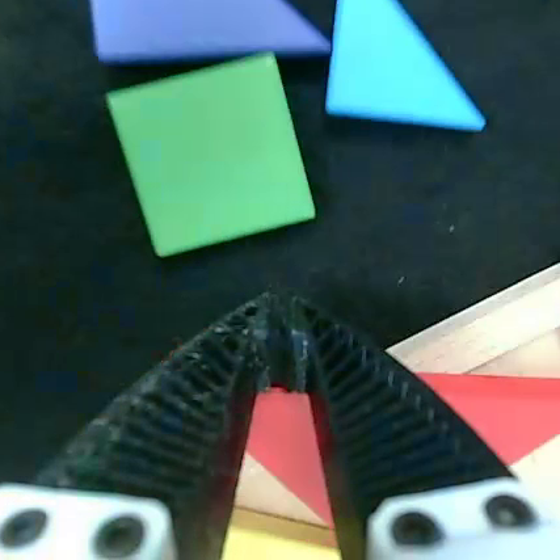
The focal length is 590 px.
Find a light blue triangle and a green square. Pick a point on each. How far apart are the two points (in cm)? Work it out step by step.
Light blue triangle: at (388, 55), depth ≈ 13.3 cm
Green square: at (213, 151), depth ≈ 12.7 cm
Difference across the image ≈ 4.4 cm
Depth difference = 13.3 − 12.7 = 0.6 cm
Distance = √(difference across the image² + depth difference²) = √(4.4² + 0.6²) = 4.4 cm
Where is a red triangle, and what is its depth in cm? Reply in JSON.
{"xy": [506, 404], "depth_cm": 13.8}
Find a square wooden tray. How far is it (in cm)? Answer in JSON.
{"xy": [487, 325], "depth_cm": 14.2}
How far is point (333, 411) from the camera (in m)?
0.096
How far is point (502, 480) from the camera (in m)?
0.082
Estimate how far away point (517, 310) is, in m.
0.143
